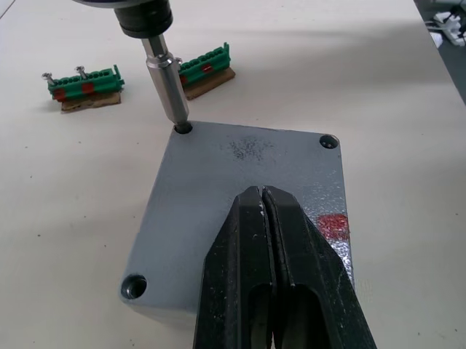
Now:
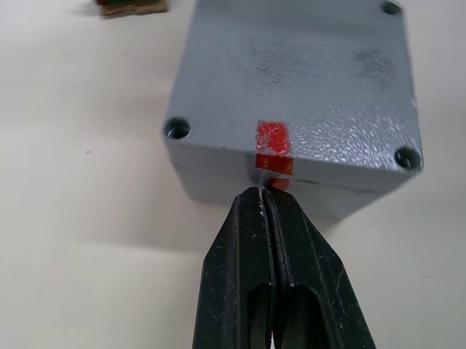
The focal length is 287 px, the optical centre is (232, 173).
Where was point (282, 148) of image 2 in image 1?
moved
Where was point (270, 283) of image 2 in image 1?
on the gripper
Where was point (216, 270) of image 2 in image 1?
on the gripper
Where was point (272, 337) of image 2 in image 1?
on the gripper
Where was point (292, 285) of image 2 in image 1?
on the gripper
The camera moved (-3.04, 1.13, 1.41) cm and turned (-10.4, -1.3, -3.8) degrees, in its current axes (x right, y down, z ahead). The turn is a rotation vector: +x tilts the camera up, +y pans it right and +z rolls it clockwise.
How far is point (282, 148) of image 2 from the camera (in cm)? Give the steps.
Match in image 1: it moved, so can't triangulate
Depth: about 8.2 cm
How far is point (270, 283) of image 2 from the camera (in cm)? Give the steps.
Match in image 1: it moves with the camera, so can't triangulate
Depth: about 5.8 cm
